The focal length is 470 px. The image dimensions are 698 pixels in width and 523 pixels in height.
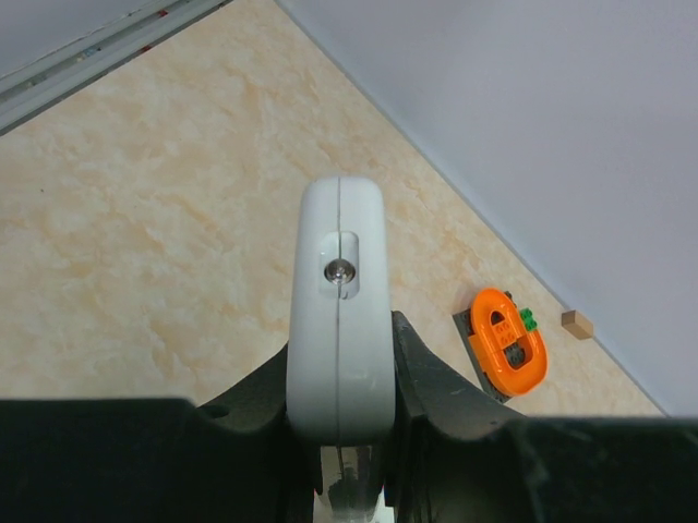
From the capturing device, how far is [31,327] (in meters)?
0.34

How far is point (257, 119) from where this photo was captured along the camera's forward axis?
53.6 cm

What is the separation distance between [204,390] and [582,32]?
54.6 cm

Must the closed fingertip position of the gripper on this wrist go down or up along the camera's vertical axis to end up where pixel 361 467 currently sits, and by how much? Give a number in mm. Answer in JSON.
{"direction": "down", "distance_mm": 20}

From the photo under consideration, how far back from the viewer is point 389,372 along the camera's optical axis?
80 millimetres

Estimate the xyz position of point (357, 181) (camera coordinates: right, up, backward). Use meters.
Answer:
(0.002, 0.016, -0.094)

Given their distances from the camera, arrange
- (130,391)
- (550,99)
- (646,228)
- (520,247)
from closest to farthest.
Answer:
(130,391)
(550,99)
(646,228)
(520,247)

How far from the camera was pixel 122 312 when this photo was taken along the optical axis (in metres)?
0.38

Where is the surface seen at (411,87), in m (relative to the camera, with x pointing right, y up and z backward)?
(0.087, 0.242, -0.653)

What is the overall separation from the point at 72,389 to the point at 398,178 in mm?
454

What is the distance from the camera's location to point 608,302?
0.76m

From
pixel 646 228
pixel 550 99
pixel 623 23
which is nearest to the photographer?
pixel 623 23

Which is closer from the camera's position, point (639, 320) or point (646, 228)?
point (646, 228)

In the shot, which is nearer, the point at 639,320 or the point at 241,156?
the point at 241,156

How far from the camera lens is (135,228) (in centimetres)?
41.3

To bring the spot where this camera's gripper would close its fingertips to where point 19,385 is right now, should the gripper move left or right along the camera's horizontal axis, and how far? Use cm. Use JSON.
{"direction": "left", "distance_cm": 23.2}

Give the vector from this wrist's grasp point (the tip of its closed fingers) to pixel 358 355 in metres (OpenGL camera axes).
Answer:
(-0.001, 0.003, 0.069)

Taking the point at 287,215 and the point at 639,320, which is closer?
the point at 287,215

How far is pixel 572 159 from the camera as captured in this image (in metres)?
0.63

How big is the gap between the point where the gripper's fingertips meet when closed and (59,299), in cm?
30.7

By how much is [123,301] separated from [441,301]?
0.38 m

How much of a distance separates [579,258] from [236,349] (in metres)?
0.56

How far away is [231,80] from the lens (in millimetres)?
533

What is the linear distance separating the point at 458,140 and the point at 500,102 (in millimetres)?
81

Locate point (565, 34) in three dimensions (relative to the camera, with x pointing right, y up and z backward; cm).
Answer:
(24.7, 25.9, -52.8)

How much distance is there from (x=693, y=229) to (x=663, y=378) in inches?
13.52

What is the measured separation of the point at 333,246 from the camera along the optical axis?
0.286 ft
